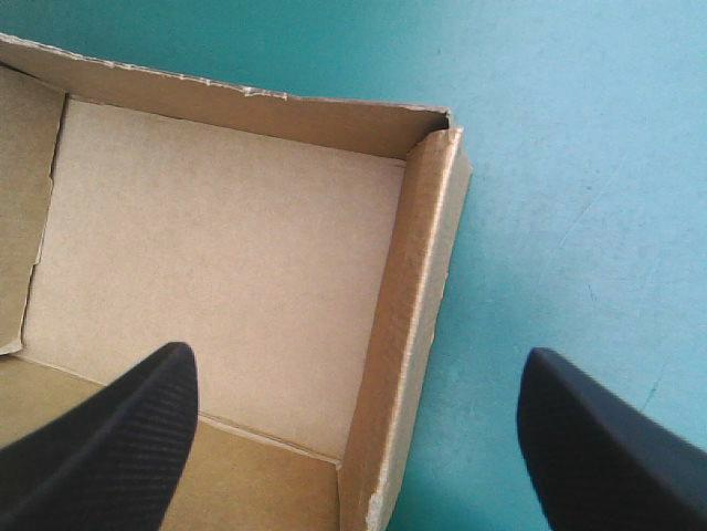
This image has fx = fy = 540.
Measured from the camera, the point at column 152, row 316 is 341 millimetres away.
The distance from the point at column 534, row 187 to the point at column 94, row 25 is 300 millimetres.
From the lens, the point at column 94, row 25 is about 365 millimetres away.
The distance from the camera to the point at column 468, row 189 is 304 millimetres.
